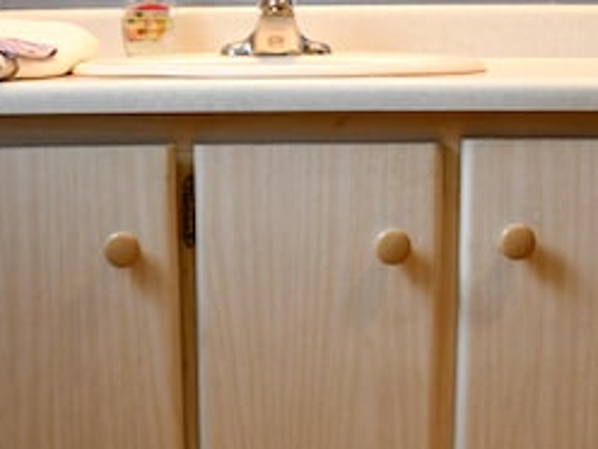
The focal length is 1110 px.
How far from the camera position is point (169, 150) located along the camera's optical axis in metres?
1.07

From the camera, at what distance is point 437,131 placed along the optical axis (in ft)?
3.55

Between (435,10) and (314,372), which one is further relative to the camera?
(435,10)

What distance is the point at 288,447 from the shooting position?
112cm

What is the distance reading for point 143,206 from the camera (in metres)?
1.07

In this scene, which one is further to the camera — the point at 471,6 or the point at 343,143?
the point at 471,6

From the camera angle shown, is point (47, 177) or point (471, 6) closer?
point (47, 177)

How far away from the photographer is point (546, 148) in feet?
3.52

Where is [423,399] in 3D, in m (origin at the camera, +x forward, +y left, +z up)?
(1.12, -0.12, -0.18)

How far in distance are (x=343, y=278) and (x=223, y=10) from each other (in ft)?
1.85

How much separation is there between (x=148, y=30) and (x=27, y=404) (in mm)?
572

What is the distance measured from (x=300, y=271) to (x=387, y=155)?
0.14 metres

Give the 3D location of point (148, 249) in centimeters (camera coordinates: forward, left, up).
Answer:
(108, 15, -2)

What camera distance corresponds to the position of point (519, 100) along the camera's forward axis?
41.4 inches

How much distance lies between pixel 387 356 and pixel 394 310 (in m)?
0.05

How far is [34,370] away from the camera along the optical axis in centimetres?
110

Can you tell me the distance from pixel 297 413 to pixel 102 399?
0.65 ft

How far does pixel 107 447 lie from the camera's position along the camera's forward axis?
1.12 metres

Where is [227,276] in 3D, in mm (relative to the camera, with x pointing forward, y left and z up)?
(1087, 70, -51)

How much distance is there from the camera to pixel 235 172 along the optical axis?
3.52 ft

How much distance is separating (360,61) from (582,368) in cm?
38
